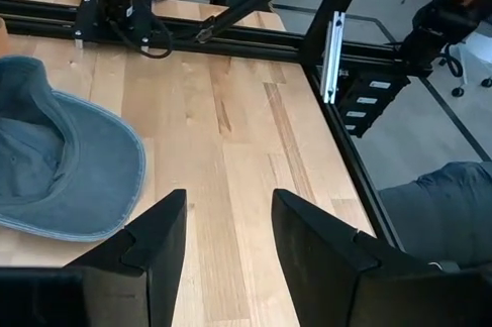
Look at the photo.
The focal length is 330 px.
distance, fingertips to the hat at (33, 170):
32.1 centimetres
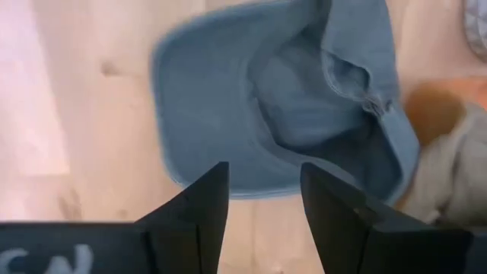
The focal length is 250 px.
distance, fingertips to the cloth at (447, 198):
18.0 centimetres
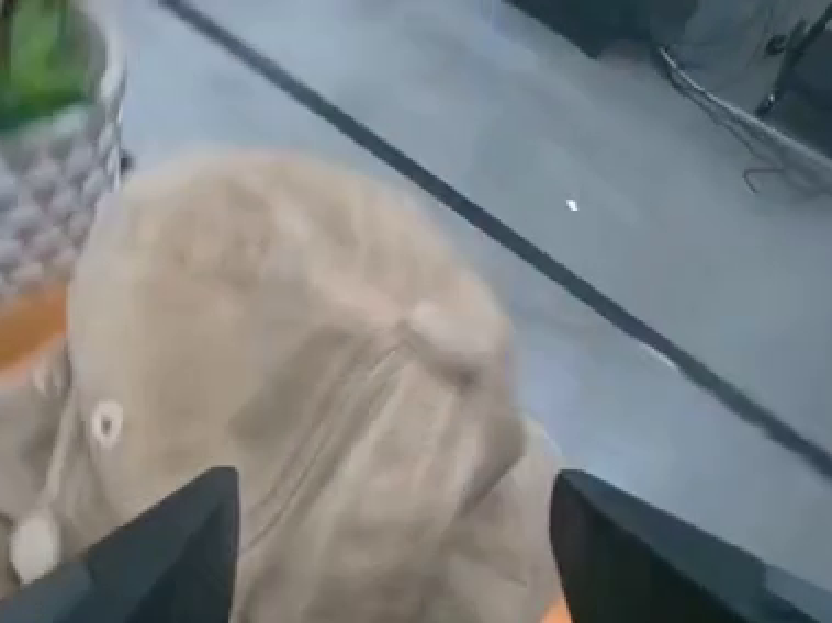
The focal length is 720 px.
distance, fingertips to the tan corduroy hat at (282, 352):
5.6 centimetres
